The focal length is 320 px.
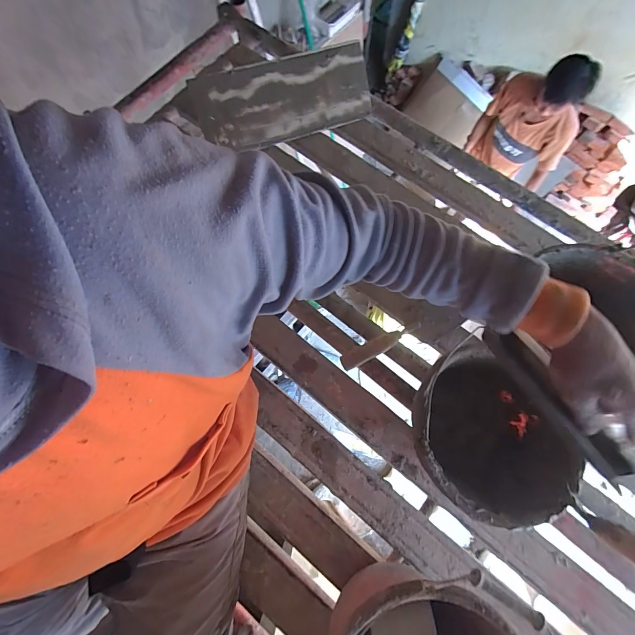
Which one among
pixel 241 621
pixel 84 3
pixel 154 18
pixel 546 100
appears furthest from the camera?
pixel 546 100

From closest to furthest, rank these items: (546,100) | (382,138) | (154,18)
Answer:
(382,138) < (154,18) < (546,100)

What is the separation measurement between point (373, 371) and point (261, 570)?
1.283ft

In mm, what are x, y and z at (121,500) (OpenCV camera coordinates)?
(-136, 127, 222)

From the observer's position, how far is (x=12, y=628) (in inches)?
18.59

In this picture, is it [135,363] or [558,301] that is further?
[558,301]

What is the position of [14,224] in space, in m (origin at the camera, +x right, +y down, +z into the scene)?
(-0.106, -0.033, 0.112)

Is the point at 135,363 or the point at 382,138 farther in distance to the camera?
the point at 382,138

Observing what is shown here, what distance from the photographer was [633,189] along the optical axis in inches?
76.39

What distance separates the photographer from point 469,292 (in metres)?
0.309

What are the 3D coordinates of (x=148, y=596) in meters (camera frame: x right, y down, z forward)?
(-0.222, 0.368, 0.421)

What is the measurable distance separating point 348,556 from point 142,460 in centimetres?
48.6

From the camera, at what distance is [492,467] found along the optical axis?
48.7cm

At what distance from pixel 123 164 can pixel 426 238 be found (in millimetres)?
254

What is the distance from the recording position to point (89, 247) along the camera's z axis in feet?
0.411

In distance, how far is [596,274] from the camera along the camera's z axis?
21.70 inches

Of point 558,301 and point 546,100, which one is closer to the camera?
point 558,301

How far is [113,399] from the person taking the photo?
0.162 m

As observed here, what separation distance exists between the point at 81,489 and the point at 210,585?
38.5cm

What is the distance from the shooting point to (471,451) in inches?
20.60

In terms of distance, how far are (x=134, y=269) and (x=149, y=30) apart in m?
1.564

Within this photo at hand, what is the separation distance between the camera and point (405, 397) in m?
0.618

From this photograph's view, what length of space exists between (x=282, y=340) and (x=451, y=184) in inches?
19.90
